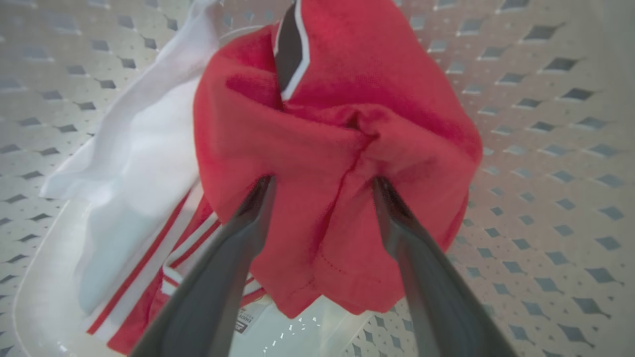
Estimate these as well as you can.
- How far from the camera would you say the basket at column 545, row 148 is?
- 9.8 centimetres
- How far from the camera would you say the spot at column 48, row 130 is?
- 7.7 centimetres
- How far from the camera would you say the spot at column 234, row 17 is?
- 10.4 centimetres
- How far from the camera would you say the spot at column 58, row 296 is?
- 13.1 centimetres
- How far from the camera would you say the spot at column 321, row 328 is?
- 18.4 centimetres
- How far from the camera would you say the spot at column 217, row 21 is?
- 9.9 centimetres
